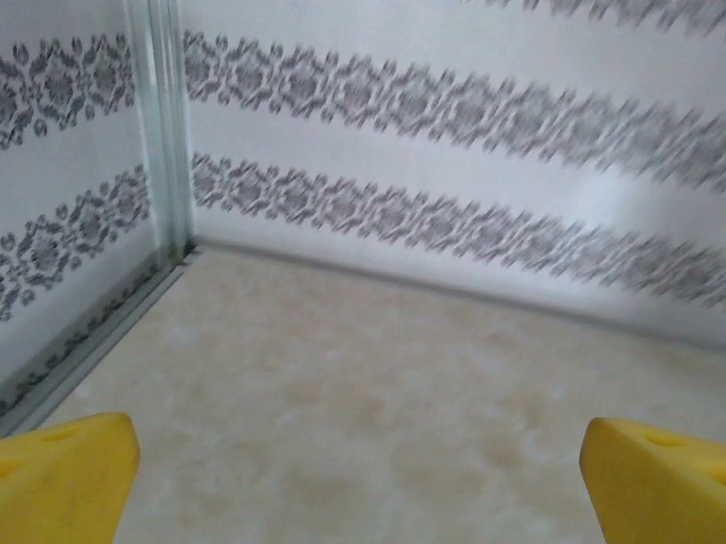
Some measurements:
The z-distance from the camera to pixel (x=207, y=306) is 47.0 cm.
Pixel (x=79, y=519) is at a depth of 7.7 cm.
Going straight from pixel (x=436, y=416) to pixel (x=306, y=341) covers 14.3 cm.
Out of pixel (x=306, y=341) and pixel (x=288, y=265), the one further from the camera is pixel (x=288, y=265).
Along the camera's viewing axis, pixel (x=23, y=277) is 37.7 cm out.
